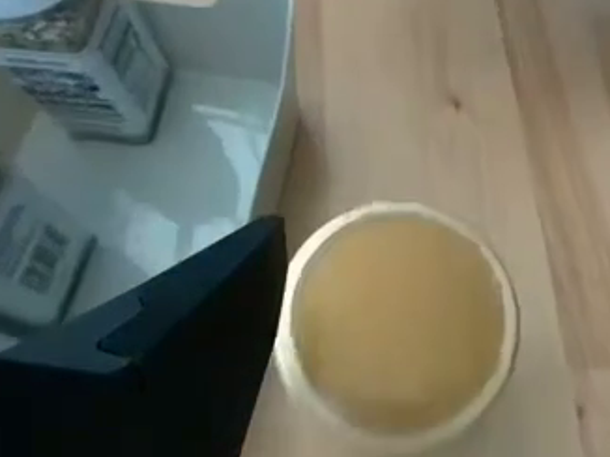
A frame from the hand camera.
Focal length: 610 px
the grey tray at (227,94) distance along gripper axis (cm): 19
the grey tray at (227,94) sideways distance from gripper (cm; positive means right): -9
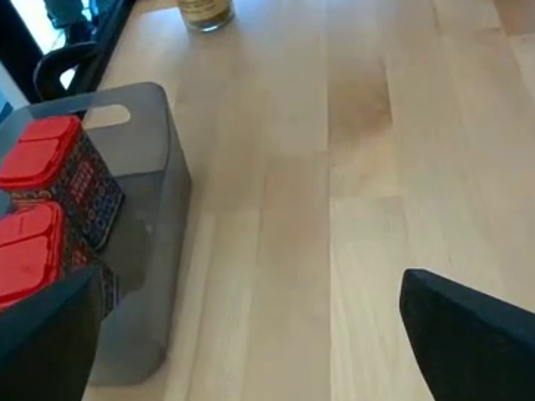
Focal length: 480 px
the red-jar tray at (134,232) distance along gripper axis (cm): 24
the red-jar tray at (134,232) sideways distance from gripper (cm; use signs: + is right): -6
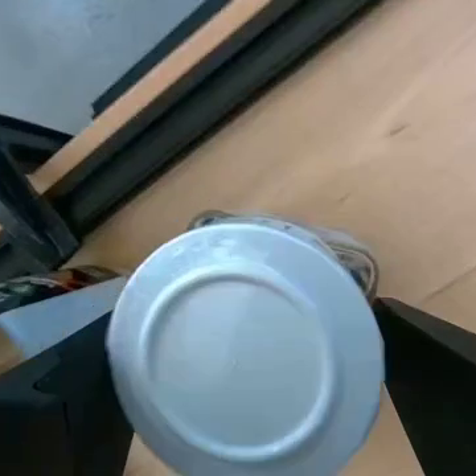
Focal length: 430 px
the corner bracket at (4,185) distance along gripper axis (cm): 7
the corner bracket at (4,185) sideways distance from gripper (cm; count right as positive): -9
